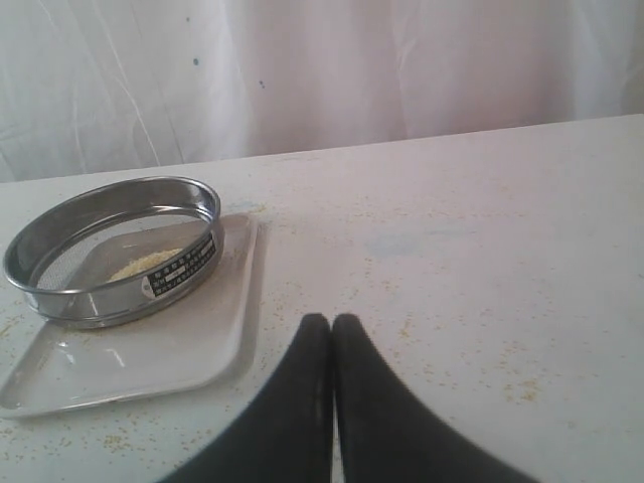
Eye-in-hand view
Prompt: How far does the white tray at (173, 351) sit to either side of the jaws?
Response: 120 mm to the left

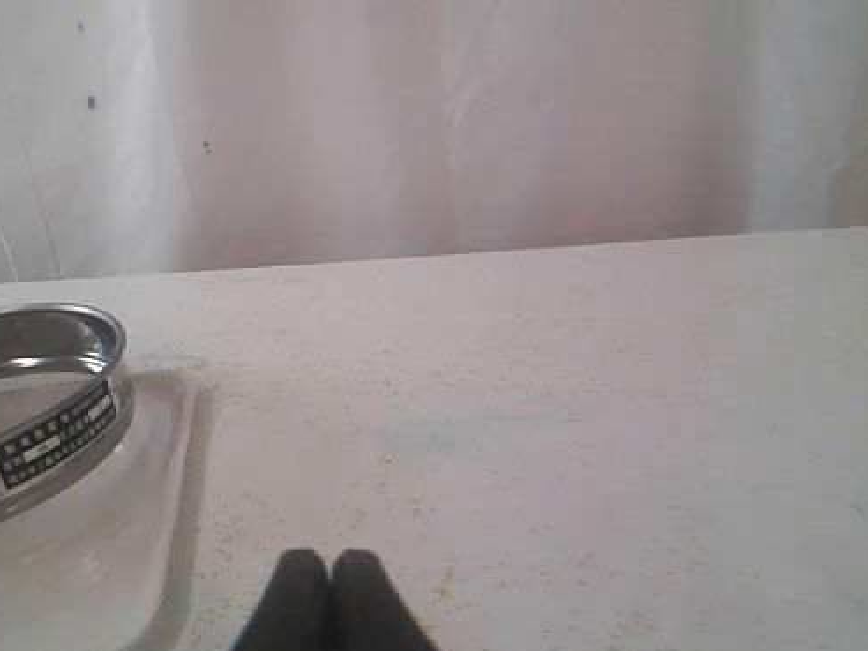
Prompt: How far does the white tray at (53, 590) sit to either side of the jaws?
Response: 122 mm to the left

